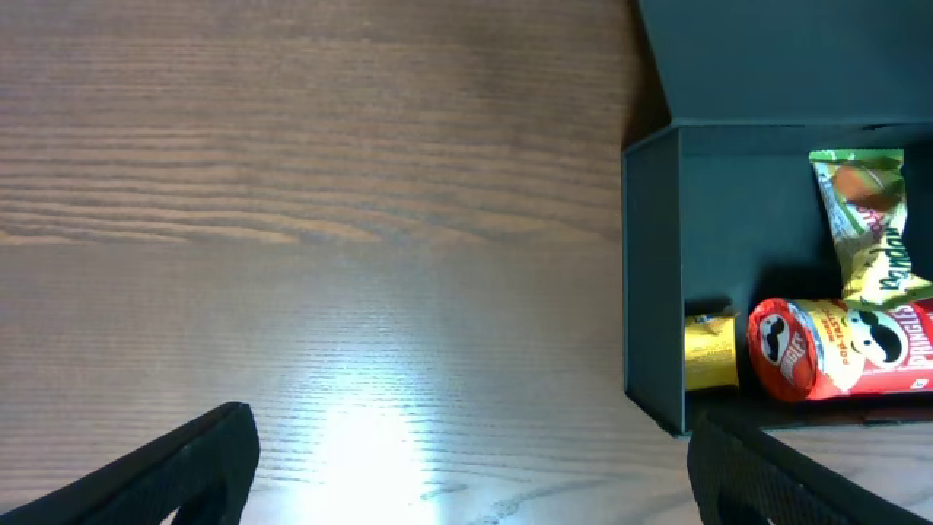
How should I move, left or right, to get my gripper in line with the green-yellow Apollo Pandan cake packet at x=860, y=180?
Easy: right.
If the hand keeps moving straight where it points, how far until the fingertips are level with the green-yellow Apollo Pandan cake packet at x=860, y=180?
Still 25.4 cm.
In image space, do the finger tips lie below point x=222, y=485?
No.
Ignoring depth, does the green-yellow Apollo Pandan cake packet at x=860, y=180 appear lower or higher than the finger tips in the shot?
The green-yellow Apollo Pandan cake packet at x=860, y=180 is higher in the shot.
